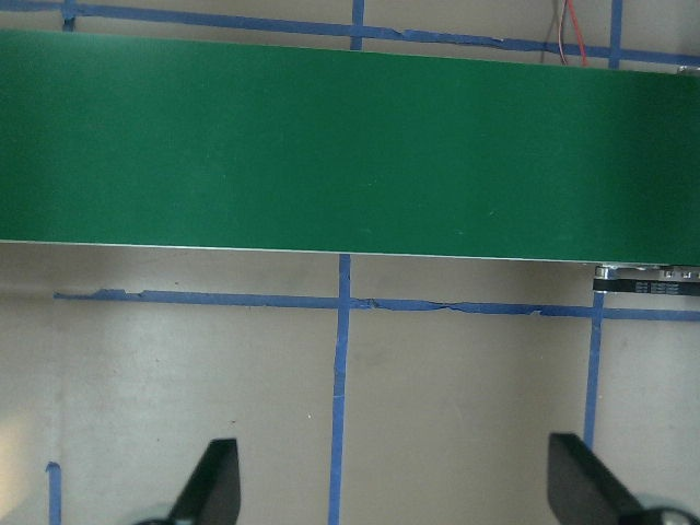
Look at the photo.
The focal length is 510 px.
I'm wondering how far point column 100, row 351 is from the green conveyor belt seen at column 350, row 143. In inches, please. 11.1 inches
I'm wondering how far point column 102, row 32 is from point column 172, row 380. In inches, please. 11.9 inches
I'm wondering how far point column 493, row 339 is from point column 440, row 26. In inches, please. 11.2 inches
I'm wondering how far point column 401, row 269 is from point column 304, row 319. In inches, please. 3.9 inches
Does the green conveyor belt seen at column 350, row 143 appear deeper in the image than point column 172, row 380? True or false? false
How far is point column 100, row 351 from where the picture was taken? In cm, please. 44.3 centimetres
